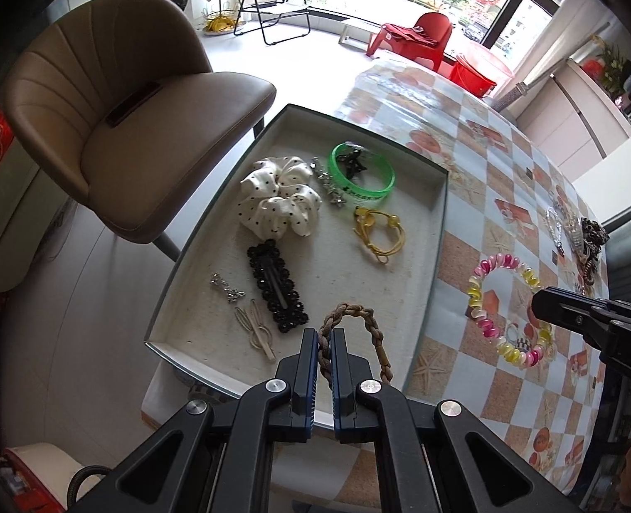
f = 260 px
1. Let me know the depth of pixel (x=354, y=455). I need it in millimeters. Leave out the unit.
179
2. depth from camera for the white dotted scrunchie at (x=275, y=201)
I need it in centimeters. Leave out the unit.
19.6
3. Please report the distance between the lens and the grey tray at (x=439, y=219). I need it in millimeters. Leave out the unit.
251
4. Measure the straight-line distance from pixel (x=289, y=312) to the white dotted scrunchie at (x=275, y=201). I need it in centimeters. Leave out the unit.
9.2
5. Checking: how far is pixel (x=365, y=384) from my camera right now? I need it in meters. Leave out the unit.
0.077
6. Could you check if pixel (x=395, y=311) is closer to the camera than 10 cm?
No.
